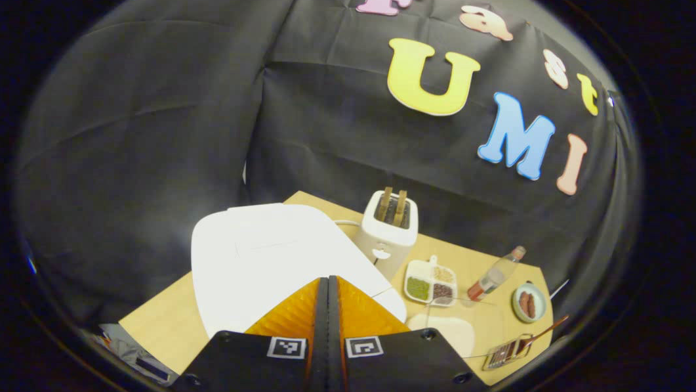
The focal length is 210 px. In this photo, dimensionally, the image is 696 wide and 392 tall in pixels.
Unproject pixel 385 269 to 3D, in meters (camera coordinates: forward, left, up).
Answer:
(0.504, -0.100, -0.214)

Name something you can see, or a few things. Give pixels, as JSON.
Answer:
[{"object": "rice cooker", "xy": [271, 257]}]

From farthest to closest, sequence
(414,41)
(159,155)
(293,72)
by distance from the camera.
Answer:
(293,72) → (414,41) → (159,155)

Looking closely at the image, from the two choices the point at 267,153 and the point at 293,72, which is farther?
the point at 267,153

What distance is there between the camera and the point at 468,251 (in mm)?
722

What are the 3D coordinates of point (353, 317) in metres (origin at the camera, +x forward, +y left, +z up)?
(0.094, -0.005, -0.073)

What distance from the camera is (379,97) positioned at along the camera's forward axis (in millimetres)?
701

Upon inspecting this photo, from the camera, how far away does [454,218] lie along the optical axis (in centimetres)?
84.3

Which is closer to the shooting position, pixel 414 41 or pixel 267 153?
pixel 414 41

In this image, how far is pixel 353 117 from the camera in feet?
2.479

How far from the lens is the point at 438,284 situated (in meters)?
0.518

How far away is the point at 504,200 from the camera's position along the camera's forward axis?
74.2 cm

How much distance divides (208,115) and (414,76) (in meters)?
0.800

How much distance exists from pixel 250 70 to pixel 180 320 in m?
0.985

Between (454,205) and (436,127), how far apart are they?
1.232 ft

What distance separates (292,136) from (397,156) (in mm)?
442

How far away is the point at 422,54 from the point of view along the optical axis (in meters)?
0.589

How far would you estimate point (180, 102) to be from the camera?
1.541 feet
